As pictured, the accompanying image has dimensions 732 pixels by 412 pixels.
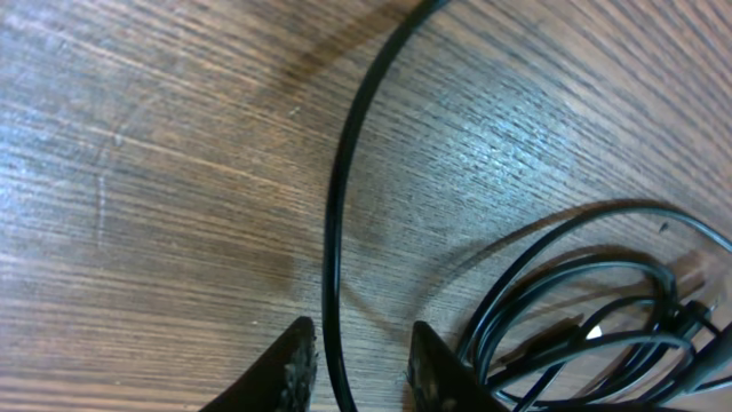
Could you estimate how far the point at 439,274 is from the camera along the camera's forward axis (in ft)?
0.383

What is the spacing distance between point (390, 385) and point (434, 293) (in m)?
0.046

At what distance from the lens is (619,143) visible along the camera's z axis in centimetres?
10.9

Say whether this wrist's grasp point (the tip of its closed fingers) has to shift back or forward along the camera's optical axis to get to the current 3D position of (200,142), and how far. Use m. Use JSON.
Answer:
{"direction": "back", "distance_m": 0.017}

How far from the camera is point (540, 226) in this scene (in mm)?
118

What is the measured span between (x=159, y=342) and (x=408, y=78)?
9.6 centimetres

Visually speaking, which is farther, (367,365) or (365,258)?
(367,365)

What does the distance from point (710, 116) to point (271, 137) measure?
131 millimetres

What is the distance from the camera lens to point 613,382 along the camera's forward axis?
18.7 cm

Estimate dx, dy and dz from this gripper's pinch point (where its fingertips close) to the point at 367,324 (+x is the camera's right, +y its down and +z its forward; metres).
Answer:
(0.001, 0.004, 0.025)

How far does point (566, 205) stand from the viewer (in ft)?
0.381

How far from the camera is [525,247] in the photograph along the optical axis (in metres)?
0.121

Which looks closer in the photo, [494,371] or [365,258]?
[365,258]

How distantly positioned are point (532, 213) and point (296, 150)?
7.5cm

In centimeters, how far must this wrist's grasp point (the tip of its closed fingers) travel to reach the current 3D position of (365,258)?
2.2

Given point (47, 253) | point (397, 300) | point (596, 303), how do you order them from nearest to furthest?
point (47, 253) → point (397, 300) → point (596, 303)

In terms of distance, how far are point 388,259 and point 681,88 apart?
9.7 centimetres

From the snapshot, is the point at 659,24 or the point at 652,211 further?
the point at 652,211

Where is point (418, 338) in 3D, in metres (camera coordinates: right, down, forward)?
(0.012, 0.031, 0.088)

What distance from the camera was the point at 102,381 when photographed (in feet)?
0.339

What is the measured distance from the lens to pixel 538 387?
0.162m

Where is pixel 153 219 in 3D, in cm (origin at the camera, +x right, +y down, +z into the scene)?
(-4.8, 0.3, 8.4)

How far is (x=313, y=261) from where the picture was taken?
101 millimetres

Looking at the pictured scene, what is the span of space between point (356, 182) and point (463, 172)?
30 mm

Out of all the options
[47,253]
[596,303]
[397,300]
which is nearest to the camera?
[47,253]

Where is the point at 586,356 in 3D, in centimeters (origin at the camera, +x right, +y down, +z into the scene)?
(10.0, 6.8, 16.7)

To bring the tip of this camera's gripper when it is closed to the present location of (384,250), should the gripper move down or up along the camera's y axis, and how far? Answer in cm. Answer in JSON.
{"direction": "up", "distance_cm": 2.1}
